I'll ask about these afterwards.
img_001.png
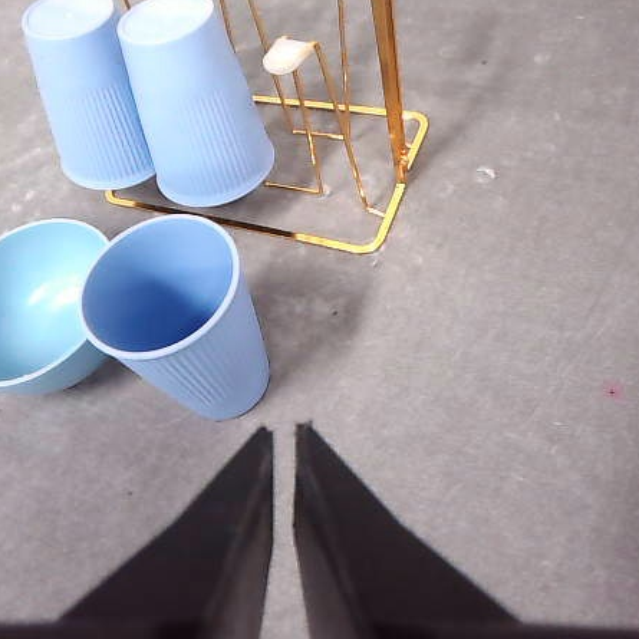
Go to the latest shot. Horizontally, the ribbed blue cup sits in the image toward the left.
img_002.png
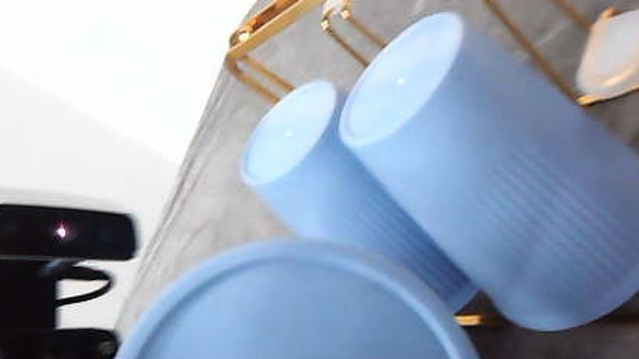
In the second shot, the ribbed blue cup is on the right.
